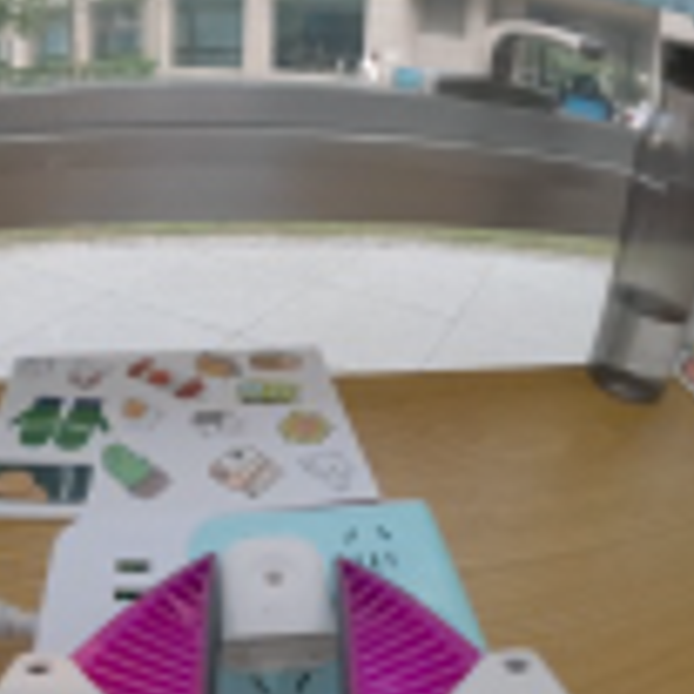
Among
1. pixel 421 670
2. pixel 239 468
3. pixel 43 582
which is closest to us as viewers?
pixel 421 670

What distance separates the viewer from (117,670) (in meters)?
0.092

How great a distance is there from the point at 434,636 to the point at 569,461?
29.5 centimetres

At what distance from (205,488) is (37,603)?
118mm

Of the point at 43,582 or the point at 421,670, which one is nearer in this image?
the point at 421,670

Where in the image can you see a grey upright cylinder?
(656, 259)

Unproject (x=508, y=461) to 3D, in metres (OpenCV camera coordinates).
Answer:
(0.107, 0.074, 0.371)

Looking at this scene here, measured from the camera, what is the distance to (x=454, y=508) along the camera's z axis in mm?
331

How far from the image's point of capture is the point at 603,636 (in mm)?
251

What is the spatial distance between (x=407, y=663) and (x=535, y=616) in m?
0.196

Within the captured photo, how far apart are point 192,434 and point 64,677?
282 millimetres

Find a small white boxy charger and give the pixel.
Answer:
(272,589)

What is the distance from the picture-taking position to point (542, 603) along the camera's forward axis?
0.271 m

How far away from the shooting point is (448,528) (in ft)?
1.037

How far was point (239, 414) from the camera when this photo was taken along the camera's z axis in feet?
1.273

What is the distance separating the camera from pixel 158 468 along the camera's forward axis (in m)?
0.332

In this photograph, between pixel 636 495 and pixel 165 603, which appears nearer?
pixel 165 603

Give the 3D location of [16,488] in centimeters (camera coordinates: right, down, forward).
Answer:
(-18.8, 8.4, 29.6)

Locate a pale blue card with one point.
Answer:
[400,576]

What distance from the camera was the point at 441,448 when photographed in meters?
0.379
